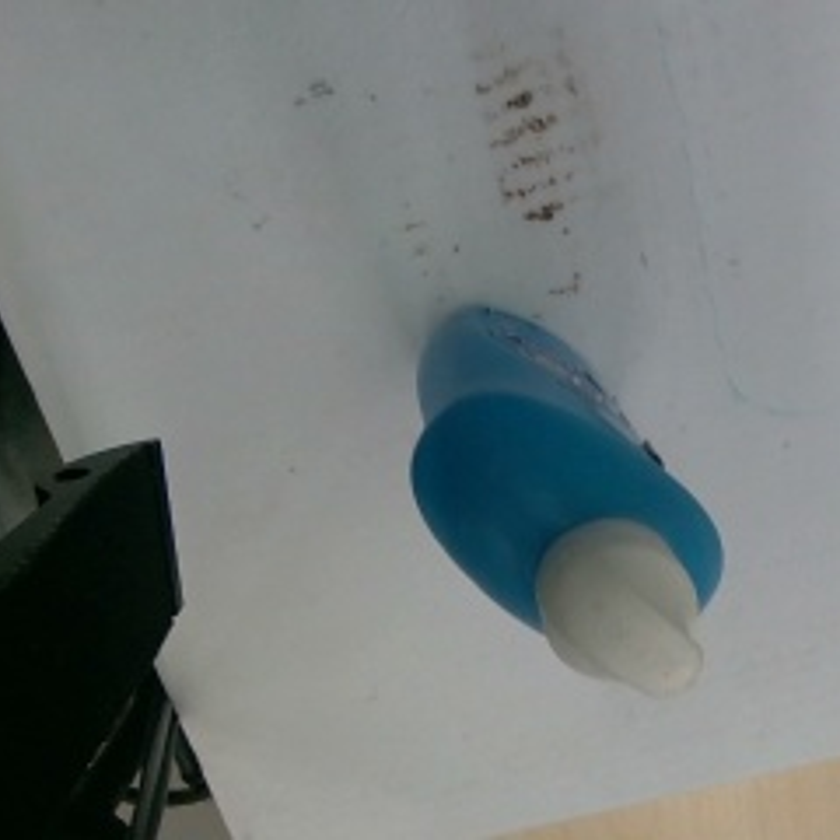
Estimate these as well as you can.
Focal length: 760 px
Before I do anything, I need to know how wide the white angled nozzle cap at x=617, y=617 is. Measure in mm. approx. 32 mm
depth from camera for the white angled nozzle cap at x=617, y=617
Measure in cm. approx. 15.2 cm
